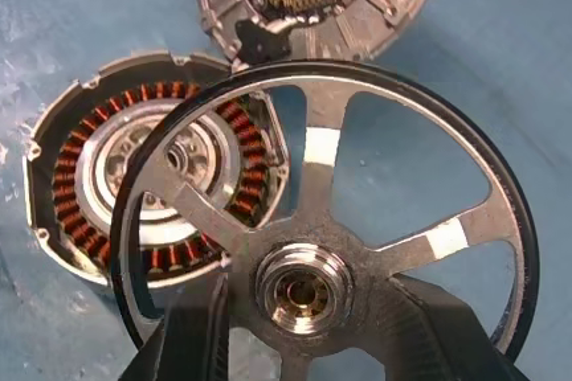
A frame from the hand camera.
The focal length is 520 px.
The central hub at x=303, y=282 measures 0.018 meters across.
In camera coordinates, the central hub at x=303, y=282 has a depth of 0.098 meters.
